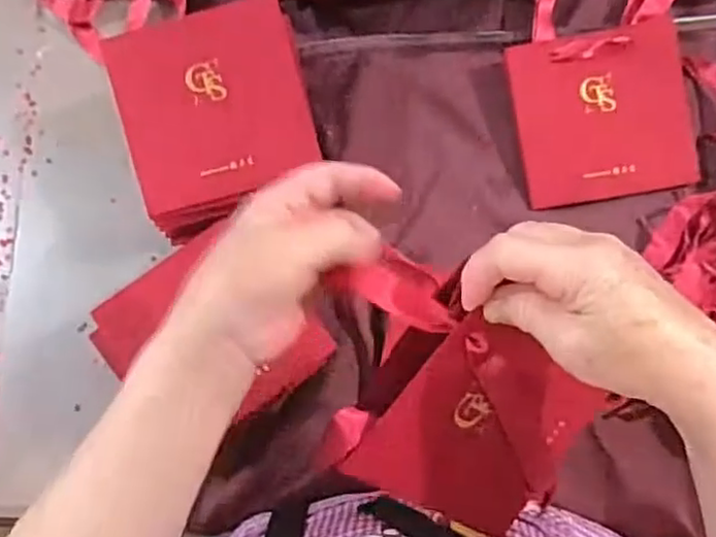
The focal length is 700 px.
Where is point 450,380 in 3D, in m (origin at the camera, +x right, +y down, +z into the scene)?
(0.051, 0.062, 0.376)

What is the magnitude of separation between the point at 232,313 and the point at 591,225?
1.163 feet

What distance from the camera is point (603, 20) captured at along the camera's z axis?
0.617 meters

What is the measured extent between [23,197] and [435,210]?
368 mm

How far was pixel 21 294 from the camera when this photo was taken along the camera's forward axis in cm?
61.7

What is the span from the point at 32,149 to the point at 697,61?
590 mm

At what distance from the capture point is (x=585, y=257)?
31.7 centimetres

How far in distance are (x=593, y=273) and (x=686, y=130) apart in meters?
0.342

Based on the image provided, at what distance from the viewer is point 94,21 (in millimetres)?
654

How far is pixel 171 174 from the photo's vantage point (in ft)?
1.781

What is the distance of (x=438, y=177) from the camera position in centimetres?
59.7

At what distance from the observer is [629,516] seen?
519mm

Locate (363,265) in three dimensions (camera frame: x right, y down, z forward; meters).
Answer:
(0.003, -0.001, 0.370)

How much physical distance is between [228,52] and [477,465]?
14.07 inches

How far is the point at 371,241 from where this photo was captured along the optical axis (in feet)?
1.225

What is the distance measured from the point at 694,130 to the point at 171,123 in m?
0.429

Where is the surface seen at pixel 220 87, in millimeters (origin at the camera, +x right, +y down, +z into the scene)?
(-106, -138, 547)

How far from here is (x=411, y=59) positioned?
62.1cm

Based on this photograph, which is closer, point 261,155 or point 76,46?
point 261,155

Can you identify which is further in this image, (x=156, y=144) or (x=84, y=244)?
(x=84, y=244)
